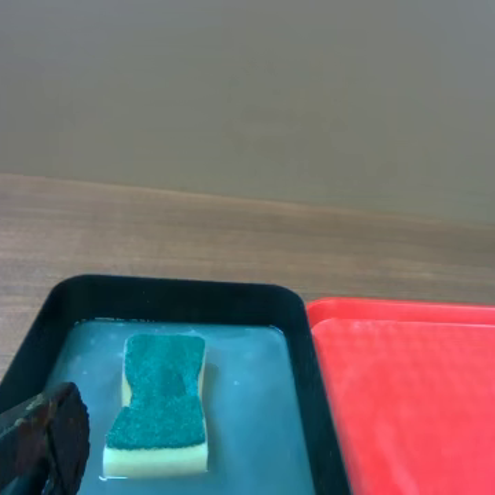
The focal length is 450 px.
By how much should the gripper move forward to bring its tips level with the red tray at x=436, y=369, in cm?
22.3 centimeters.

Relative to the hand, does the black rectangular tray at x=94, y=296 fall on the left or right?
Left.

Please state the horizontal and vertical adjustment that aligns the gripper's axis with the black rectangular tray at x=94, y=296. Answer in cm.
Left: 16.6 centimeters, down: 11.2 centimeters.

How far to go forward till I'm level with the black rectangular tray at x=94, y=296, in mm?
220 millimeters.

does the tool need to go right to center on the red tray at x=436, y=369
Yep.

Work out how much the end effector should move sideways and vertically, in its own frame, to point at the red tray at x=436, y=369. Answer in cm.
Right: 10.7 centimeters, down: 18.6 centimeters.

